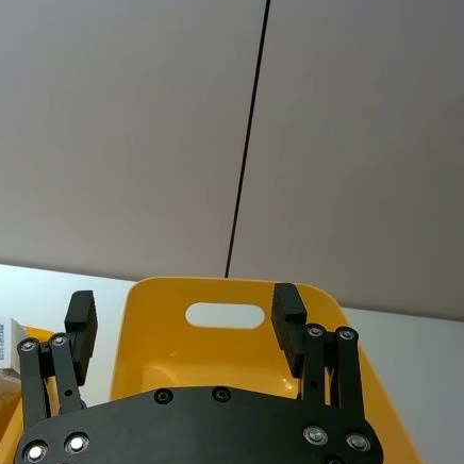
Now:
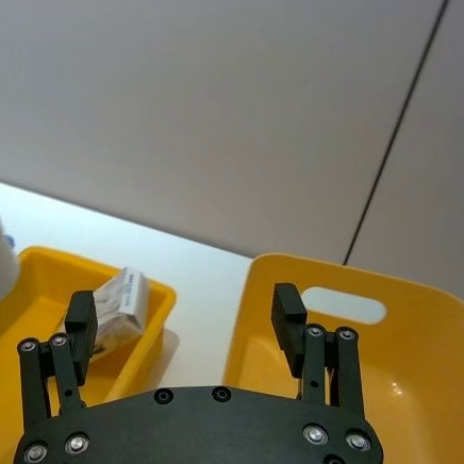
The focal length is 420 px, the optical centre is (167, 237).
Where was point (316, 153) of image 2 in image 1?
[180, 172]
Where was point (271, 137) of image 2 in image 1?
[136, 162]
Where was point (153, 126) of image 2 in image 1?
[15, 163]
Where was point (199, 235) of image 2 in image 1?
[84, 268]
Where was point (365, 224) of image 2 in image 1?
[237, 232]
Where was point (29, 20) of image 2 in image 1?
out of view
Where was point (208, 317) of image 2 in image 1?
[101, 352]
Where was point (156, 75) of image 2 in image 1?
[9, 110]
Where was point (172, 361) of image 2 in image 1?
hidden
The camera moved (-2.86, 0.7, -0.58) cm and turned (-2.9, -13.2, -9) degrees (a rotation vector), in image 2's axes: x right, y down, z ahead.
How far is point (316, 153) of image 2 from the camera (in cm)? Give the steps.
Same point in image 1: (180, 172)
Lens distortion: small
With the camera's turn undone = (180, 172) rotated by (2.9, 13.2, 9) degrees = (292, 158)
Shift in x = 292 - 316 = -24 px
Pixels from centre = 292 - 167 = 125 px
Depth = (focal length * move right - pixels from centre * move ahead) / shift = (420 * (-2.86) - 125 * (-0.58)) / (-24) = (-1201.2 - (-72.5)) / (-24) = -1128.7 / (-24) = 47.0 cm
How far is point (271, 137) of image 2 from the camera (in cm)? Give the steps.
Same point in image 1: (136, 162)
Lens distortion: small
With the camera's turn undone = (136, 162) rotated by (2.9, 13.2, 9) degrees = (247, 142)
Shift in x = 247 - 271 = -24 px
Pixels from centre = 247 - 167 = 80 px
Depth = (focal length * move right - pixels from centre * move ahead) / shift = (420 * (-2.86) - 80 * (-0.58)) / (-24) = (-1201.2 - (-46.4)) / (-24) = -1154.8 / (-24) = 48.1 cm
